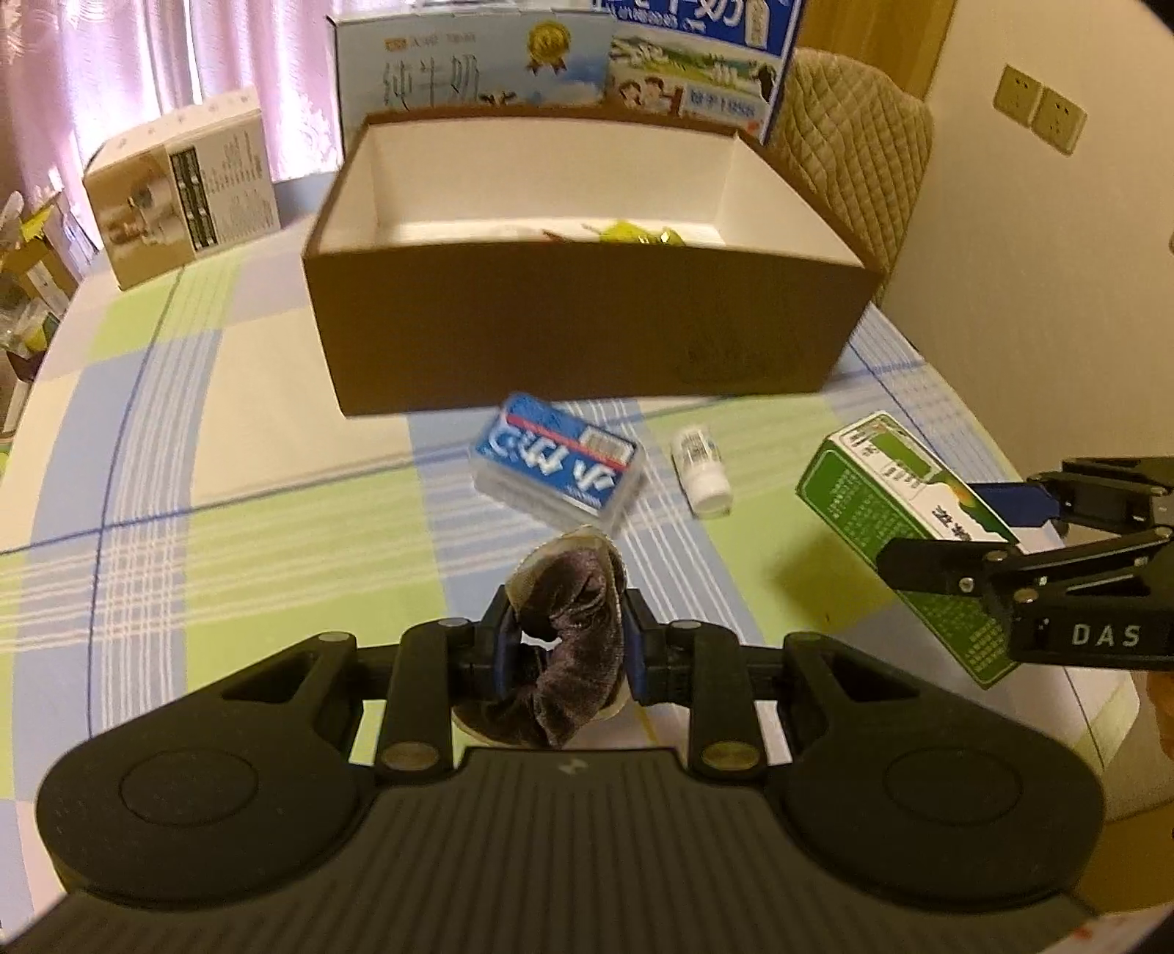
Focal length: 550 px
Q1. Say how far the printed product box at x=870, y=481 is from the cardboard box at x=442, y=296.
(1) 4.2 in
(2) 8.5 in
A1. (2) 8.5 in

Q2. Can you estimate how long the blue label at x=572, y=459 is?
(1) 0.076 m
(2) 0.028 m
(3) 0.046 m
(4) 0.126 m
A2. (1) 0.076 m

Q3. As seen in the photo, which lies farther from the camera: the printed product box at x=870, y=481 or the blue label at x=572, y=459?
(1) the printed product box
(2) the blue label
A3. (2) the blue label

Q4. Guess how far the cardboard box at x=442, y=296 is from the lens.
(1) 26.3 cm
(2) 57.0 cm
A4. (1) 26.3 cm

